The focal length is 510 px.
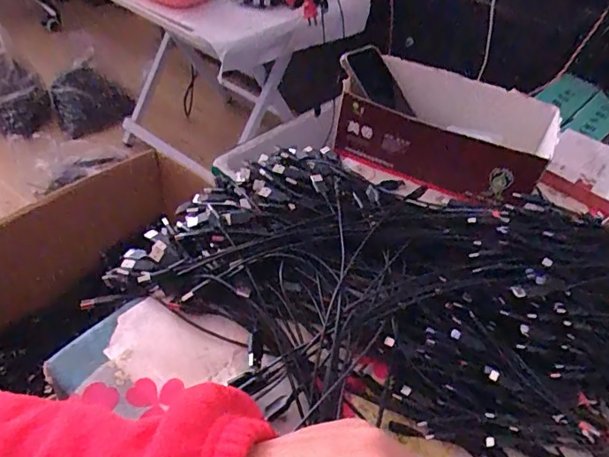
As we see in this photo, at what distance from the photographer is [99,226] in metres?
1.087

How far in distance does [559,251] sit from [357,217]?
0.185 metres

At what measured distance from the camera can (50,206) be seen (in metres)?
1.053

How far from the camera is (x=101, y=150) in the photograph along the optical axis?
1295 mm

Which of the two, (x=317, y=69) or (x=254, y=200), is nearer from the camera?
(x=254, y=200)

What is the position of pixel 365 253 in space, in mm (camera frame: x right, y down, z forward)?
(57, 23, 471)

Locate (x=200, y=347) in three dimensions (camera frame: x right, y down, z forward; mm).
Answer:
(-94, 108, 458)

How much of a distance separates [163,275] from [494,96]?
1.600ft

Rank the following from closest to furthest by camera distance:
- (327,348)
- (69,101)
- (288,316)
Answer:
(327,348) < (288,316) < (69,101)

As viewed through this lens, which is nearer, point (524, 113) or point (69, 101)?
point (524, 113)

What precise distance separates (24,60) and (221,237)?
176.1 centimetres

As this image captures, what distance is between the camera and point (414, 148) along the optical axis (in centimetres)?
64.4

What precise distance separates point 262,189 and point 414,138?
0.214 metres

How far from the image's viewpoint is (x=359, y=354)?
1.390 feet

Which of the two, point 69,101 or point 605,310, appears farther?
point 69,101

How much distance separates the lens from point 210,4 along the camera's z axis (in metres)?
1.033

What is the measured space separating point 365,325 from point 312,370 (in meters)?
0.058

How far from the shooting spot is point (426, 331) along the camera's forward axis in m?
0.433

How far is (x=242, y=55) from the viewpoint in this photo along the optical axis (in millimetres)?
993

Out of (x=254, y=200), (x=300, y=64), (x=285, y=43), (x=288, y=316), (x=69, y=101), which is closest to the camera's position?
(x=288, y=316)

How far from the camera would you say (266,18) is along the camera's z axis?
1004 millimetres

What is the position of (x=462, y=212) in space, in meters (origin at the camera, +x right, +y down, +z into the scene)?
(0.156, -0.016, 0.498)

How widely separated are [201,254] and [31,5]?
1522 mm
